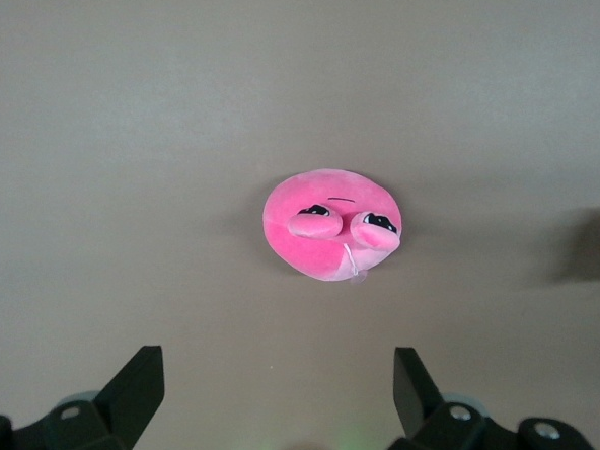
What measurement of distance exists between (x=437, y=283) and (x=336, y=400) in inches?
10.33

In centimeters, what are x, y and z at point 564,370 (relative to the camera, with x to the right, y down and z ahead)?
(43.6, 24.0, 63.9)

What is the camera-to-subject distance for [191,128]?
1.930 ft

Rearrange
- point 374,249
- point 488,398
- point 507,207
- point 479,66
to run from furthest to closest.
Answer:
point 488,398
point 507,207
point 479,66
point 374,249

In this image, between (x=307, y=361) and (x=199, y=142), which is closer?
(x=199, y=142)

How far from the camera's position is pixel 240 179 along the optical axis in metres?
0.600

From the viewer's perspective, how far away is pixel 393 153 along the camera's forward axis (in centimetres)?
58.3

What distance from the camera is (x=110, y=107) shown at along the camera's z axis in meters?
0.588

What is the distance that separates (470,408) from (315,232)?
33.3 centimetres

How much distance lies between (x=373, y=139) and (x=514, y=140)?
20.8cm

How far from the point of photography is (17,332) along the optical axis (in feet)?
2.196

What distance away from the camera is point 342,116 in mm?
576

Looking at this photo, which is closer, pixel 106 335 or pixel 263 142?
pixel 263 142

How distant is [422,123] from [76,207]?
54.8 cm

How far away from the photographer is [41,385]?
2.257ft

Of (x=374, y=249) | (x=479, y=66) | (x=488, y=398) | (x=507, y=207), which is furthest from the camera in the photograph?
(x=488, y=398)

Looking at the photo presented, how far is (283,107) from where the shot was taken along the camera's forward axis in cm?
57.7

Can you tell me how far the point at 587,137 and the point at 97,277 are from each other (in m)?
0.788

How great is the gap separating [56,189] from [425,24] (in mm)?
607

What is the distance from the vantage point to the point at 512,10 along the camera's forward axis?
0.539 meters

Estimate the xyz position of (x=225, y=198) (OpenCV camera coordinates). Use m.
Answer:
(-0.115, -0.041, 0.607)

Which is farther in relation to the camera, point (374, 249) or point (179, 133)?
point (179, 133)

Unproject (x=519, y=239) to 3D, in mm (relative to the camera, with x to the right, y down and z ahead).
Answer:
(339, 23, 600)
